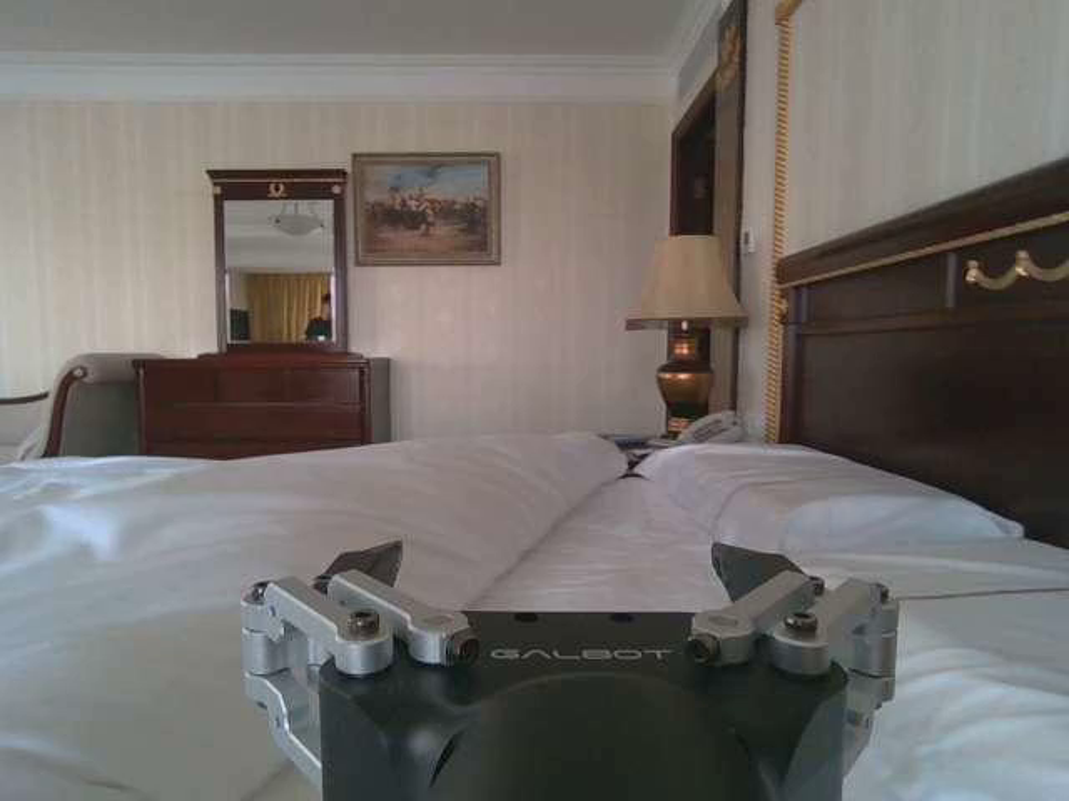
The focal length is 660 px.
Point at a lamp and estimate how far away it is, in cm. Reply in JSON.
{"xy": [689, 296], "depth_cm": 220.0}
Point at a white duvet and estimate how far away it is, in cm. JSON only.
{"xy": [131, 554], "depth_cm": 56.9}
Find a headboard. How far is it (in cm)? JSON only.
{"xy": [926, 326], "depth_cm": 122.9}
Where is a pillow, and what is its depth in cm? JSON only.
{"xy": [759, 496], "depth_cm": 114.7}
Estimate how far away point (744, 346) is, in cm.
236.9
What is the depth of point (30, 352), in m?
3.612
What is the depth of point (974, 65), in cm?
116.2
